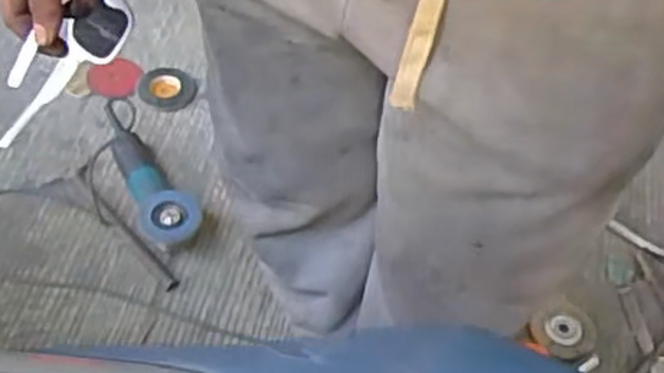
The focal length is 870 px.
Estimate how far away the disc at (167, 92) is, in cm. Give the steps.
Opposite edges: (137, 89), (198, 89)
True size ≈ 10.9 cm
Size in pixels = 198 − 137 = 61 px
Depth = focal length × true size ÷ size in pixels = 870 × 10.9 ÷ 61 = 155.5 cm
